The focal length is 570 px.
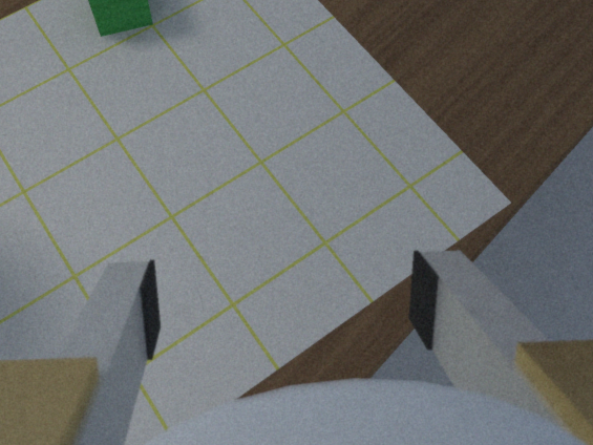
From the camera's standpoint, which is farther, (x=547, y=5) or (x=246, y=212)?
(x=547, y=5)

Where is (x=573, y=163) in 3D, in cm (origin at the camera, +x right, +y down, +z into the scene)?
(56.9, -12.2, 123.5)

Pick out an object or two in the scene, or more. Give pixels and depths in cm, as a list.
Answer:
- block (118, 3): 26.7 cm

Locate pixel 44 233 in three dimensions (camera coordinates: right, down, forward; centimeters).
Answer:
(-11.0, 0.5, 23.9)

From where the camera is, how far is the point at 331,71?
0.930 ft

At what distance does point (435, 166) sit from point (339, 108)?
0.05 m

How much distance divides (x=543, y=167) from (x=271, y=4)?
15.6cm

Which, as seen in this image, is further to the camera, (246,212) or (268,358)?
(246,212)

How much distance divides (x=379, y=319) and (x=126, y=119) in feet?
0.48

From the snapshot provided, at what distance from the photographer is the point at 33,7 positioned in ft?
0.94

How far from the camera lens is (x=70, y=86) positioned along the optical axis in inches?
10.58

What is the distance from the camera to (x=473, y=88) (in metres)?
0.29

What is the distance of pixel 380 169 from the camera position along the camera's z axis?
264 mm

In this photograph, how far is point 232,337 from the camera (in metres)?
0.23

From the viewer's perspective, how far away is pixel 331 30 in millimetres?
294

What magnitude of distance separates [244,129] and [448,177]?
0.10m

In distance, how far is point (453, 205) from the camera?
0.854ft

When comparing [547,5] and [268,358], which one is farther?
[547,5]
